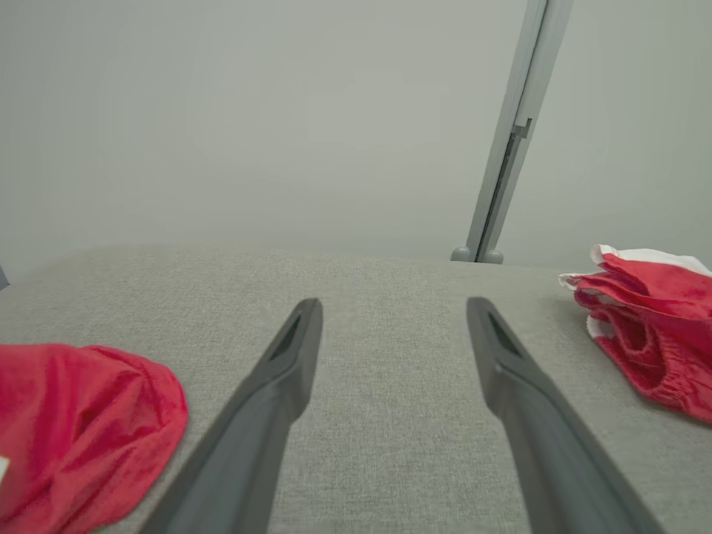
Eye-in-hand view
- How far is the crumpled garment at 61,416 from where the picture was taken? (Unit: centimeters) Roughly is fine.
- 18 centimeters
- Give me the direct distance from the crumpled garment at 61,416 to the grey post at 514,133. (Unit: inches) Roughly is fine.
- 28 inches
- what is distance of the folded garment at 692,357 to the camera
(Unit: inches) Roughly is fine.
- 8 inches
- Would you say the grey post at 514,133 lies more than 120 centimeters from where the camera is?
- Nope
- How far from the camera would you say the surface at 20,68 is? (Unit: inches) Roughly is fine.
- 24 inches
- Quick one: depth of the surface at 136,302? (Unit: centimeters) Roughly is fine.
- 31 centimeters
